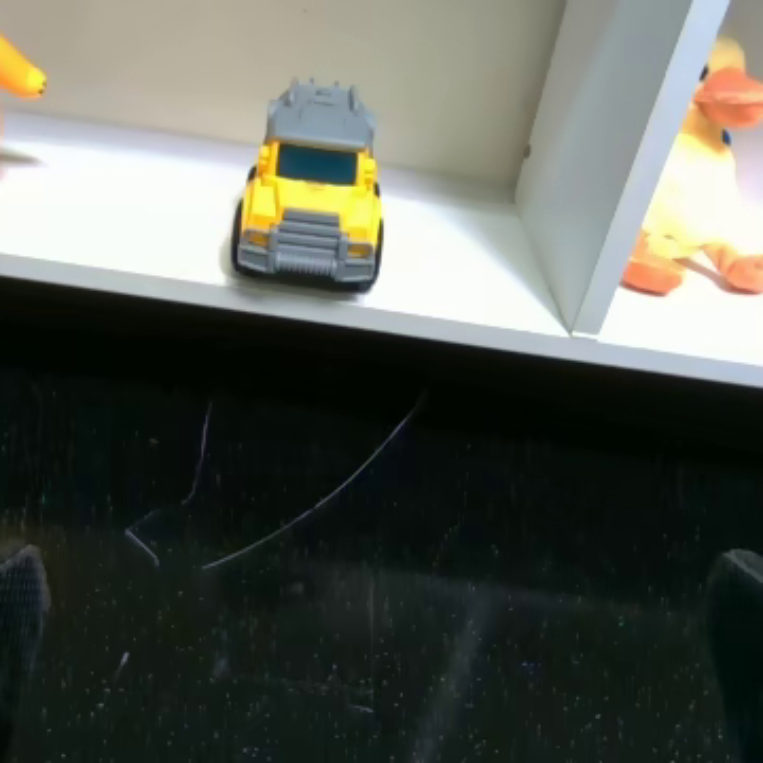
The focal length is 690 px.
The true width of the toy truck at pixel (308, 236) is 51 millimetres.
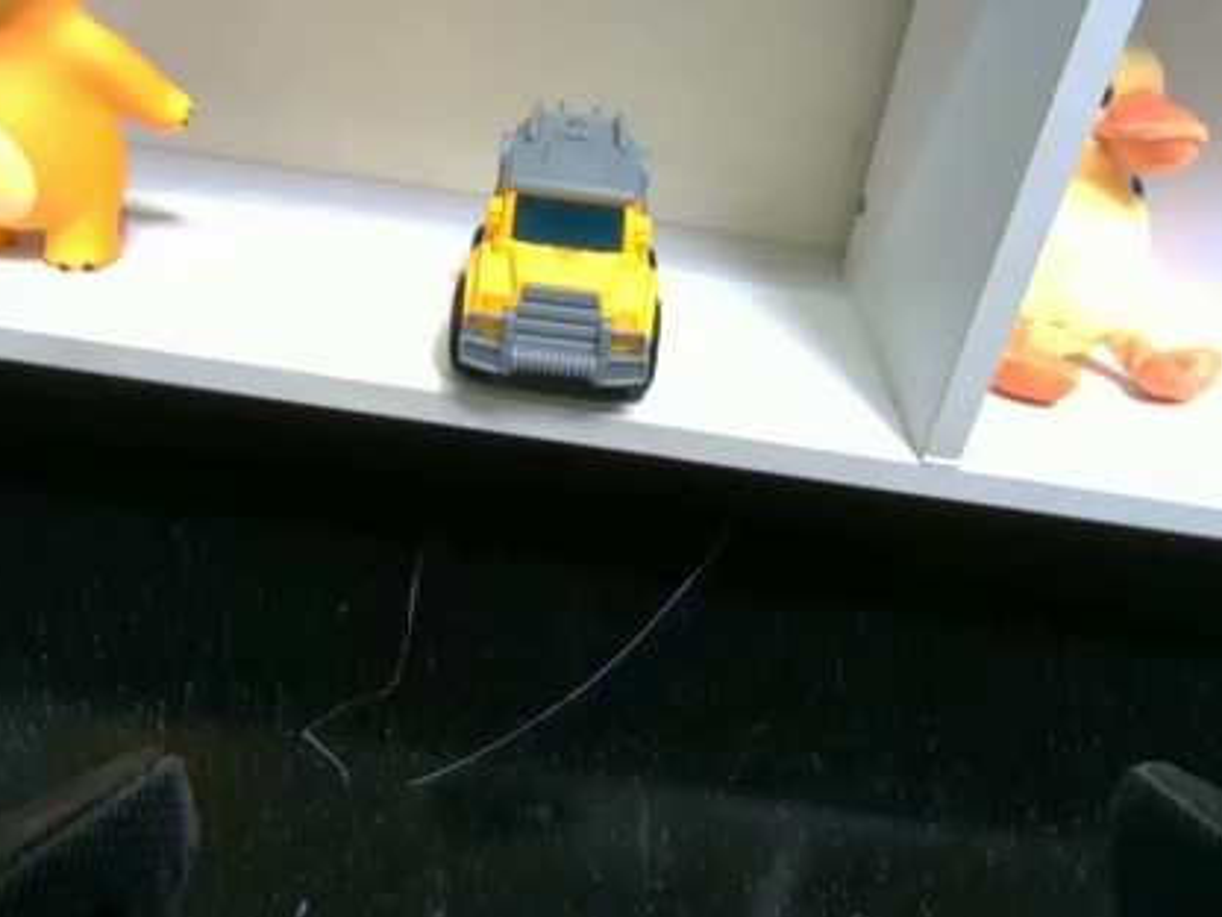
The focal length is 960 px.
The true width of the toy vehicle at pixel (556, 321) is 52 millimetres.
